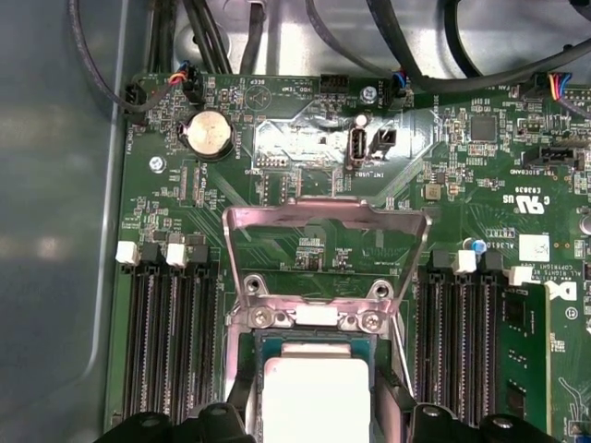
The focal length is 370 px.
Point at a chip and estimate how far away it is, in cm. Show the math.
Pixel: (483, 125)
Opposite edges: (470, 128), (496, 128)
Size in pixels = 496 - 470 = 26 px
Actual size: about 1.2 cm
Distance = focal length * actual size / size in pixels = 370 * 1.2 / 26 = 17.1 cm
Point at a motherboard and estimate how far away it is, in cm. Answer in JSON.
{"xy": [493, 161], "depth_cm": 16.2}
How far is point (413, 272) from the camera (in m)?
0.158
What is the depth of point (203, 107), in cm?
16.8
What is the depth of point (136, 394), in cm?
15.6
